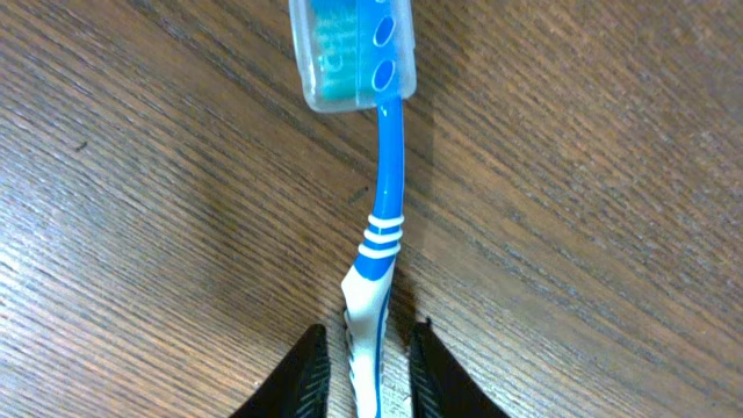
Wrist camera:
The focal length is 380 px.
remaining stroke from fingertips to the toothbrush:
0.7 inches.
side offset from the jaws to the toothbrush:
Left 0.1 inches.
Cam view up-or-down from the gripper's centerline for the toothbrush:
Up.
